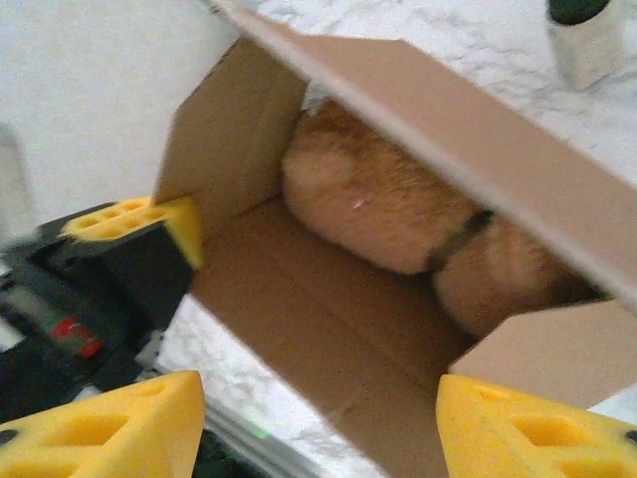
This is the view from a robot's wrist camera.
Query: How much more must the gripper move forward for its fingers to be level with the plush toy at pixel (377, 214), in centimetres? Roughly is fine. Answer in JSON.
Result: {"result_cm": 16}
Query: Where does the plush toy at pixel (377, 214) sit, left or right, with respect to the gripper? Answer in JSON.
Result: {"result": "right"}
